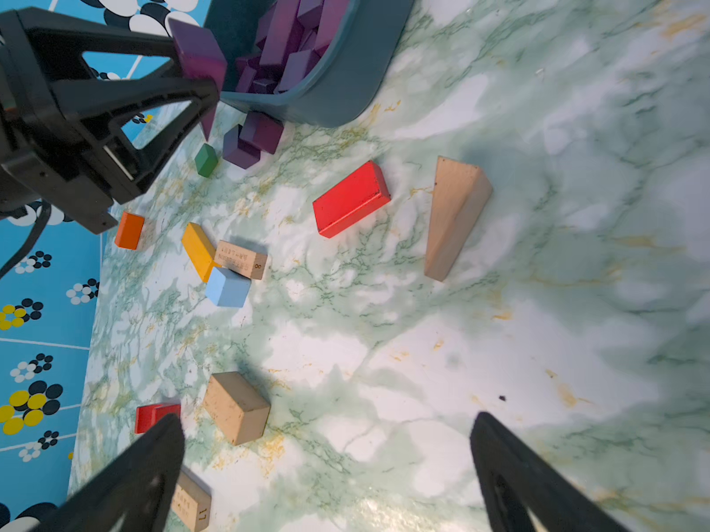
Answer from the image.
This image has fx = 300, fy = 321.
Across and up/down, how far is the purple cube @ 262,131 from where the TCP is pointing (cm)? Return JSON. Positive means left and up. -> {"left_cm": 6, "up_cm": 6}
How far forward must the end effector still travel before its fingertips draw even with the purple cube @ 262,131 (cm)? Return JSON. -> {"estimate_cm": 25}
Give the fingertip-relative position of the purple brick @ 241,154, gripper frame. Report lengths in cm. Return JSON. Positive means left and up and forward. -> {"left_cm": 8, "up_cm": 4, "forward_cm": 27}
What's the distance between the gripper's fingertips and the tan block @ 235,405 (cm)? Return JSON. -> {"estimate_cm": 17}
